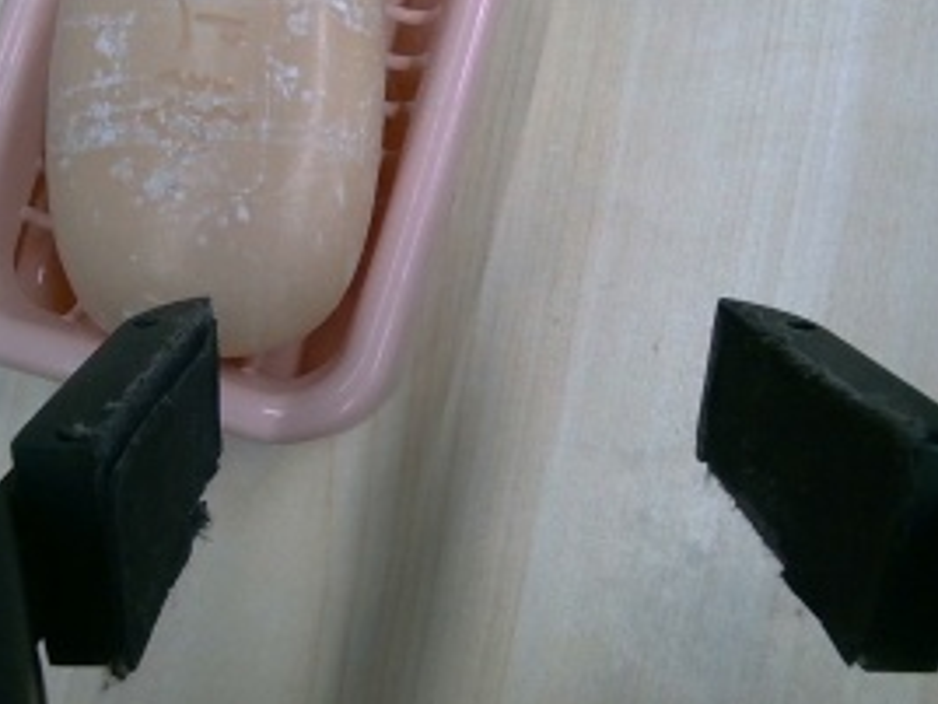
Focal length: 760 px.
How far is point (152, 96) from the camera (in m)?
0.12
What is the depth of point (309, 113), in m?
0.12
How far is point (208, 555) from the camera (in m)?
0.16
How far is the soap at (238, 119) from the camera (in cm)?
12.6
